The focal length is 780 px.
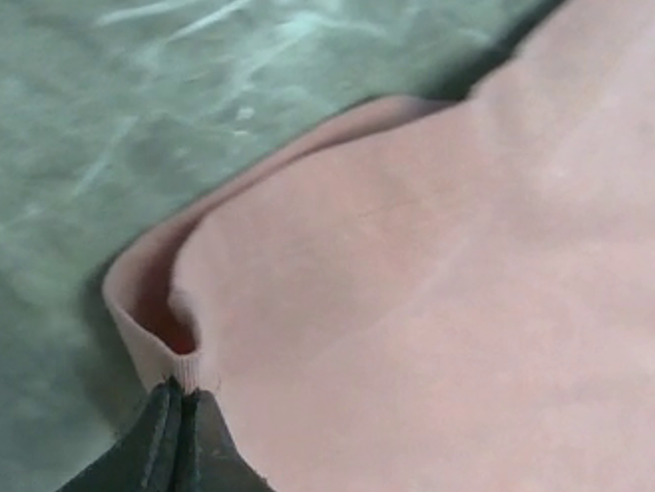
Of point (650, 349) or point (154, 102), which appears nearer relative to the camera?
point (154, 102)

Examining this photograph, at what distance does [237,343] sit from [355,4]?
0.277ft

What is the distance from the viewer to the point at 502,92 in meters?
0.212

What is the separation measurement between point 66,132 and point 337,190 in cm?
7.0

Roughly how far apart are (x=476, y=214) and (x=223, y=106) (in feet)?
0.280

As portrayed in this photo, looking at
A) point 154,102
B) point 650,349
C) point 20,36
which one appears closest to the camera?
point 20,36

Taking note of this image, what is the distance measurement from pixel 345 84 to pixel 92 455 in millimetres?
106

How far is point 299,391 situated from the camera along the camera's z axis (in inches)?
8.37

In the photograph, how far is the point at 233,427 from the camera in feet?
0.657

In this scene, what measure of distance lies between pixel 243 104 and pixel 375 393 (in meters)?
0.100

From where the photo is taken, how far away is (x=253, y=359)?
7.79 inches

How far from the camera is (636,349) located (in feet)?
1.063

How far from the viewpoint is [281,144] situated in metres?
0.184

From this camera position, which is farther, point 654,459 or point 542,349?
point 654,459

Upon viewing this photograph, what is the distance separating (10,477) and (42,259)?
5.1cm

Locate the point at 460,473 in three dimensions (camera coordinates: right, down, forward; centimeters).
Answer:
(4.6, 7.9, 27.5)

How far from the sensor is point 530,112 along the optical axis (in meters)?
0.220

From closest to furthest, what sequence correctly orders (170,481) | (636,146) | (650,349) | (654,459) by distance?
(170,481) < (636,146) < (650,349) < (654,459)

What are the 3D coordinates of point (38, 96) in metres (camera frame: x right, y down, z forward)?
(-0.054, -0.028, 0.144)

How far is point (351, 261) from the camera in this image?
0.205m

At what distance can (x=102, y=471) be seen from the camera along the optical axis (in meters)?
0.096

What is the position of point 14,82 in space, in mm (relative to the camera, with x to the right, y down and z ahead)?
(-58, -30, 140)

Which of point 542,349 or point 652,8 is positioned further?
point 542,349
